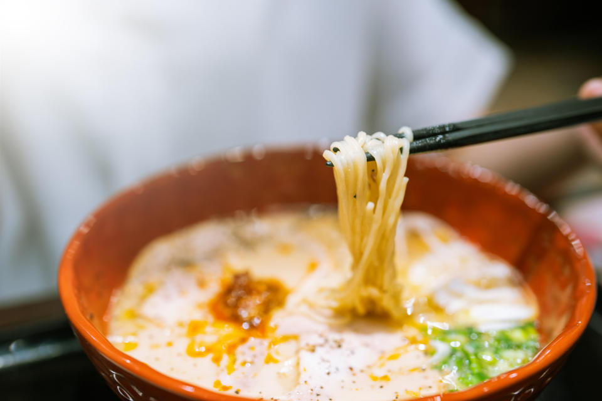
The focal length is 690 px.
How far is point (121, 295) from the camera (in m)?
0.29
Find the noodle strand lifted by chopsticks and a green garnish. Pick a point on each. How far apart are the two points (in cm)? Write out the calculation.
Noodle strand lifted by chopsticks: at (370, 219), depth ≈ 27.1 cm
Green garnish: at (481, 352), depth ≈ 26.0 cm
Difference across the image ≈ 6.4 cm
Depth difference = 27.1 - 26.0 = 1.1 cm
Total distance = √(difference across the image² + depth difference²) = √(6.4² + 1.1²) = 6.5 cm
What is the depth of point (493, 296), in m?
0.29
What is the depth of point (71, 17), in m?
0.38
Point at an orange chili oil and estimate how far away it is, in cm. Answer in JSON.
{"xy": [248, 301], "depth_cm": 28.1}
